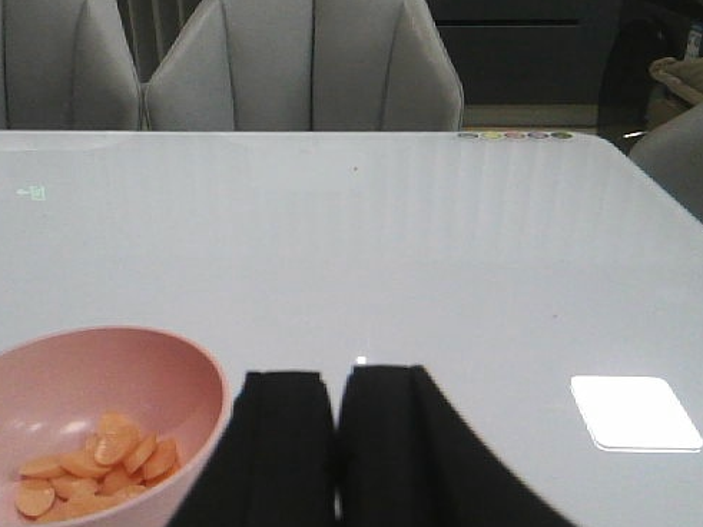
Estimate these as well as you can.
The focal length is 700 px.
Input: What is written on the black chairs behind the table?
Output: The chairs are grey, and no writing is visible on them.
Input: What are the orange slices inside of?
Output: The orange slices are in a pink bowl.
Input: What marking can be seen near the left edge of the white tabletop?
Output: There is a small pale green mark on the tabletop there.
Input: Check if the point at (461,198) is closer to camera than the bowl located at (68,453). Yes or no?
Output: No
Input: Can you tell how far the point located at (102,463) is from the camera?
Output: About 338 millimetres
